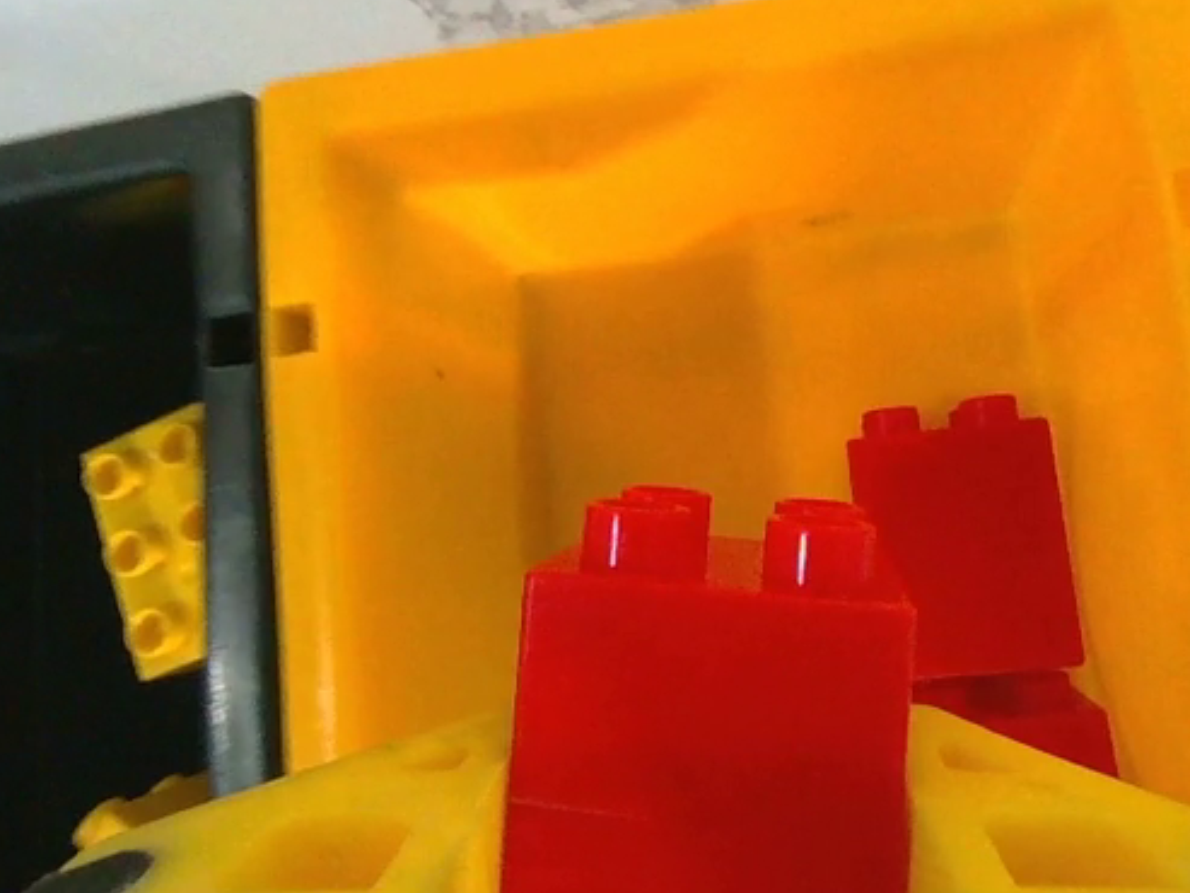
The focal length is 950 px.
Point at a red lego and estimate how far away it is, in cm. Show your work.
Position in the image: (708, 809)
Edge pixels: (515, 724), (906, 735)
Apparent size = √((906 − 515)² + (735 − 724)²) = 391 px
True size ≈ 3.1 cm
Depth = focal length × true size ÷ apparent size = 950 × 3.1 ÷ 391 = 7.5 cm
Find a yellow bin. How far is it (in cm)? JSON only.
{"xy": [585, 264], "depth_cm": 19.2}
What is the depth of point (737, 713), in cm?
7.4
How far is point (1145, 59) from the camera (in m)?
0.111
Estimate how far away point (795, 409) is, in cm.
18.7
